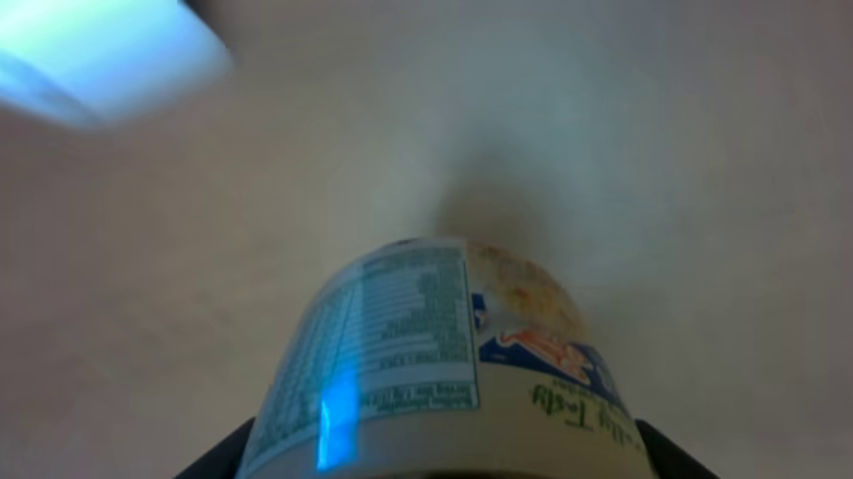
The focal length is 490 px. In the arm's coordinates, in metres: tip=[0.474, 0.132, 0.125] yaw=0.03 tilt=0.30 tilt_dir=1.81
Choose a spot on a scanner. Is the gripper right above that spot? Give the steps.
Scanner: at (98, 53)
Going straight down, the gripper lands at: (480, 307)
Gap right in the image ≈ -0.152 m
Gap up in the image ≈ 0.105 m
Image right, in the arm's axes = (cos(yaw), sin(yaw)) = (cos(0.03), sin(0.03)) = (1.000, 0.030)
Image up, in the arm's axes = (-sin(yaw), cos(yaw)) = (-0.030, 1.000)
Move = gap right × image right + gap up × image up = -0.152 × (1.000, 0.030) + 0.105 × (-0.030, 1.000) = (-0.155, 0.100) m
Target = tip + move = (0.474, 0.132) + (-0.155, 0.100) = (0.319, 0.232) m
Length of the move = √((-0.155)² + 0.100²) = 0.184 m
Lined up (within 0.02 m)? 0.184 ≥ 0.02, so no
